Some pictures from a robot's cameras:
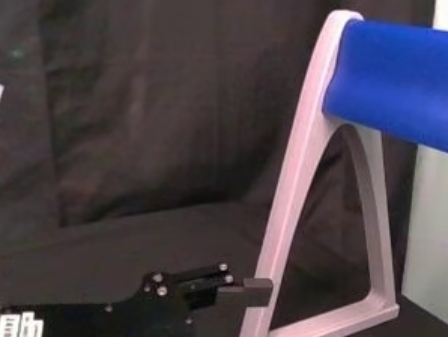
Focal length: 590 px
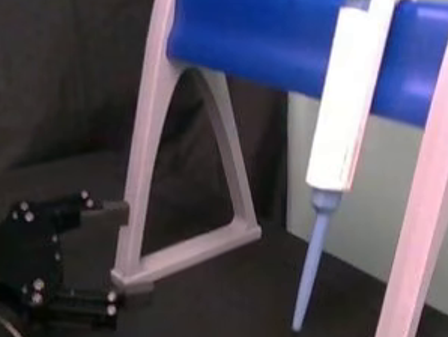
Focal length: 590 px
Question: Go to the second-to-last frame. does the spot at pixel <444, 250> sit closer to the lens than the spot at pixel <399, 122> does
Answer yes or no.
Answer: no

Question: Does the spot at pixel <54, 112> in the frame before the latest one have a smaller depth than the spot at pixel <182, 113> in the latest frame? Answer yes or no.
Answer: yes

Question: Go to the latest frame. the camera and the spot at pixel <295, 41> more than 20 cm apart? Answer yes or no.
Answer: yes

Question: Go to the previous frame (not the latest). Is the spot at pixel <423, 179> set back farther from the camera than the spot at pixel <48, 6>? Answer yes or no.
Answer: yes

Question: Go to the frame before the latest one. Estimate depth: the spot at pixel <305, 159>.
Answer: 44.7 cm

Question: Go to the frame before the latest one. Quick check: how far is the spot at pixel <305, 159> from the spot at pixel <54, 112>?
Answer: 36.4 cm

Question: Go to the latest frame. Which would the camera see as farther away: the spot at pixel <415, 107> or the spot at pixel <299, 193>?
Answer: the spot at pixel <299, 193>

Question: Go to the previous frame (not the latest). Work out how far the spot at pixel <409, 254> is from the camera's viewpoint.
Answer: 100.7 cm

